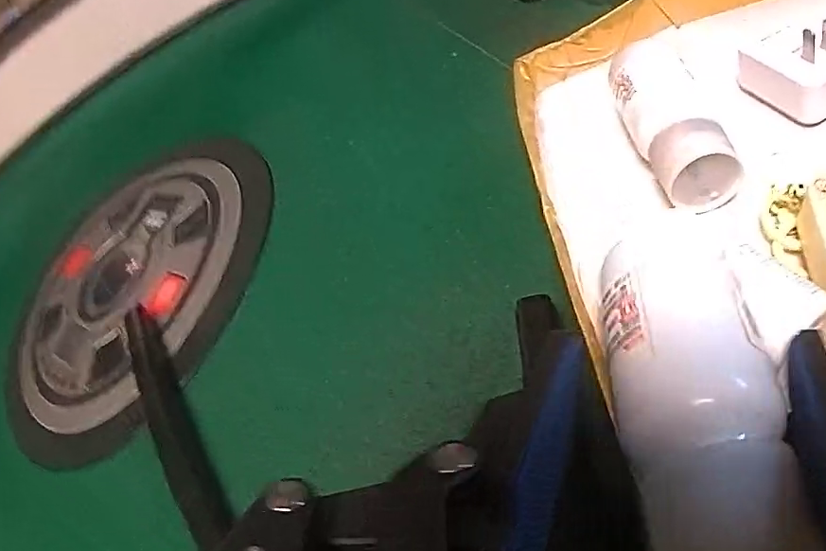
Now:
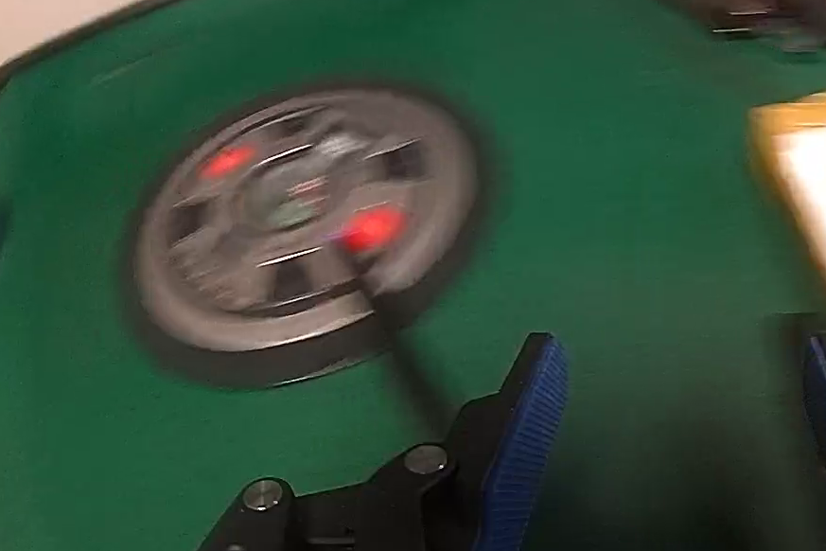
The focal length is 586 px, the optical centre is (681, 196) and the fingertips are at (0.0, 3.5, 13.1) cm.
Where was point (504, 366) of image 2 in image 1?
[248, 412]
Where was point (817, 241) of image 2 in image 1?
[541, 197]
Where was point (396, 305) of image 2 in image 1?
[175, 365]
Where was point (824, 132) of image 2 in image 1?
[605, 65]
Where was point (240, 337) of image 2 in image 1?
[80, 419]
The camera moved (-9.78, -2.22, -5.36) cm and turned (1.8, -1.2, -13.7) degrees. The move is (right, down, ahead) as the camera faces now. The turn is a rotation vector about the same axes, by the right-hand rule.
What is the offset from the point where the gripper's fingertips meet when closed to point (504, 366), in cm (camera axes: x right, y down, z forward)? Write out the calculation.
Same point in image 1: (248, 412)
Lens distortion: too large to triangulate
Depth: about 21.5 cm
Right of the camera: about -6.9 cm
Down from the camera: about 6.7 cm
From the fingertips = (right, down, depth) - fingertips = (-6.9, 6.7, 21.5) - (0.0, 3.5, 13.1) = (-6.9, 3.2, 8.4) cm
Would the fingertips close on that exact spot? no
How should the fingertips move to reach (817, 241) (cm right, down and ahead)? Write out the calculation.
Same point in image 1: (541, 197)
Lens distortion: small
Corrected for the turn = (541, 197) rotated by (-1.8, 1.2, 13.7) degrees = (555, 184)
Shift in x = 555 - 817 = -262 px
Pixels from centre = 555 - 681 = -126 px
Depth = (focal length * move right - pixels from centre * move ahead) / shift = (586 * (-9.78) - (-126) * (-5.36)) / (-262) = (-5731.08 - 675.36) / (-262) = -6406.44 / (-262) = 24.5 cm
Right of the camera = (x - centre x) * depth / focal length = (817 - 681) * 24.5 / 586 = 5.7 cm
Down from the camera = (y - centre y) * depth / focal length = (241 - 196) * 24.5 / 586 = 1.9 cm
From the fingertips = (right, down, depth) - fingertips = (5.7, 1.9, 24.5) - (0.0, 3.5, 13.1) = (5.7, -1.6, 11.4) cm
Would the fingertips close on that exact spot? no
